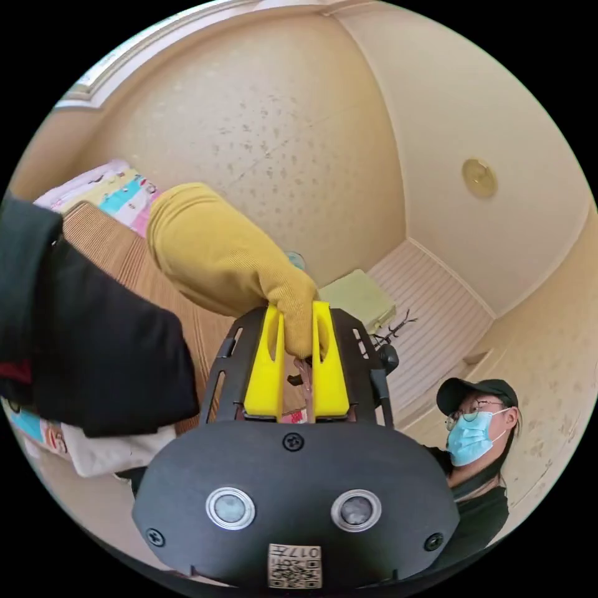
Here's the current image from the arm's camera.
Compare the depth of the spot at (331,196) and the spot at (397,251); which is closer to the camera?
Answer:
The spot at (331,196).
Compare the depth of the spot at (427,207) and the spot at (428,172); which is closer to the camera?
Answer:
The spot at (428,172).
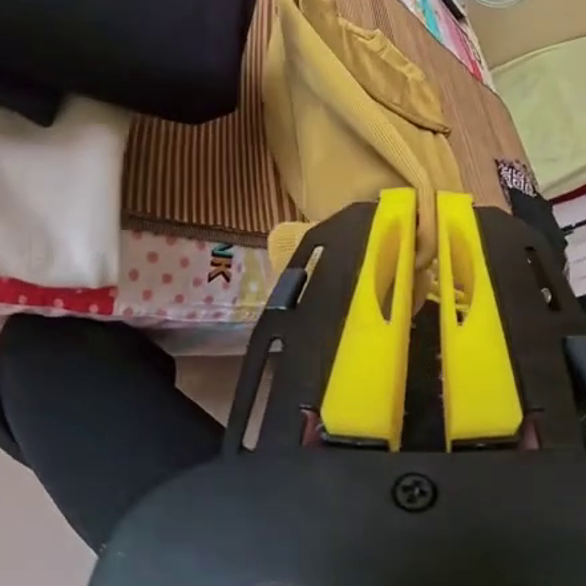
Compare the depth of the spot at (525,106) and the spot at (463,51); which is closer to the camera?
Answer:
The spot at (463,51).
Compare the depth of the spot at (129,98) and the spot at (560,91); which is closer to the camera?
Answer:
The spot at (129,98).
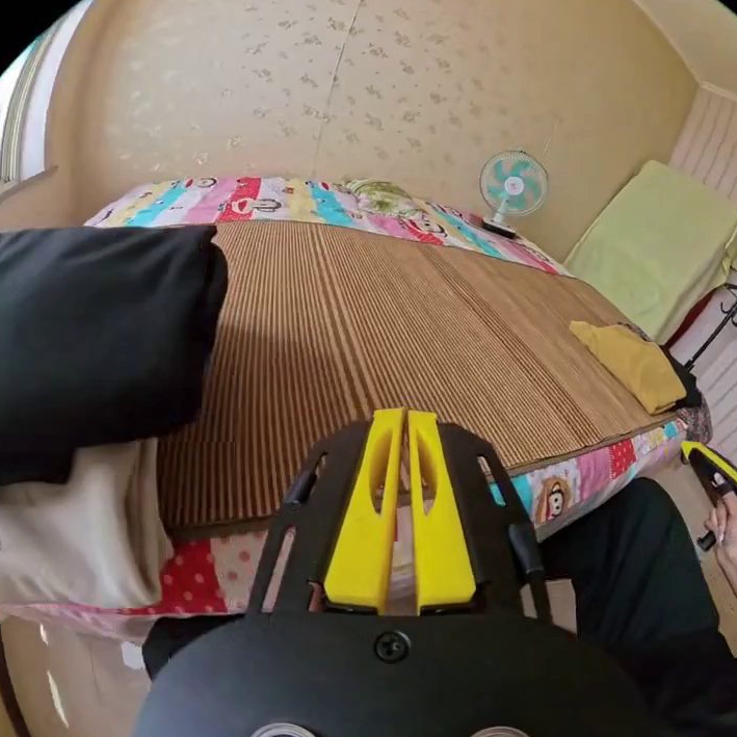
Compare the depth of the spot at (640,591) and the spot at (554,351); which is closer to the camera?
Answer:
The spot at (640,591).
Compare the depth of the spot at (432,331) and the spot at (576,322); which is closer to the camera?
Answer:
The spot at (432,331).
